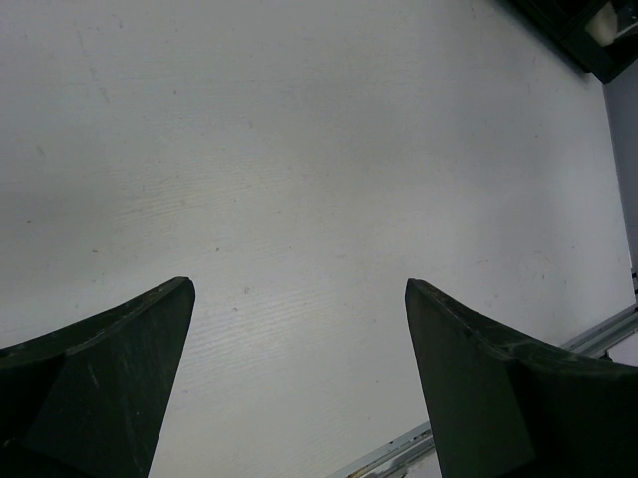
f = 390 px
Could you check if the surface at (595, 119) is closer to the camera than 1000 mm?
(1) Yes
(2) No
1
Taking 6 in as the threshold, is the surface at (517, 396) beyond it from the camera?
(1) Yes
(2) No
2
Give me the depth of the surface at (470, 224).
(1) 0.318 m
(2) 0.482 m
2
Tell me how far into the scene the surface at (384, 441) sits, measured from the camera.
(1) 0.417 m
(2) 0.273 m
1
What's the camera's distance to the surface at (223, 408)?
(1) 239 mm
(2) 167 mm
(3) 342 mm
3
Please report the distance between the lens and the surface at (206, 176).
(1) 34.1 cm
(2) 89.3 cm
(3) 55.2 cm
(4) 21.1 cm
1
